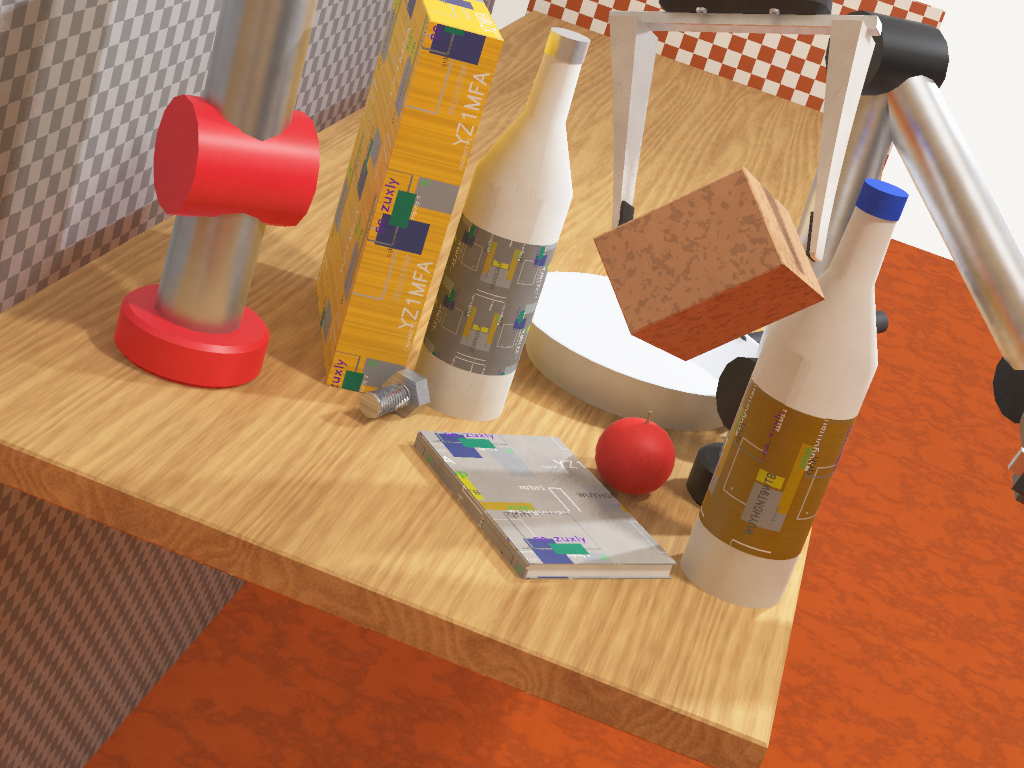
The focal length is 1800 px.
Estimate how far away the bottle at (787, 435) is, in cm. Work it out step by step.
True size ~ 30.5 cm
Opposite edges: (722, 599), (889, 183)
Size in the image = sqrt((889 - 722)**2 + (599 - 183)**2) = 448 px
Distance = focal length * true size / size in the image = 1800 * 30.5 / 448 = 122.5 cm
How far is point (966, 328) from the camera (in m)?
5.20
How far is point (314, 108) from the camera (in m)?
2.18
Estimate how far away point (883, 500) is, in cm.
383.7
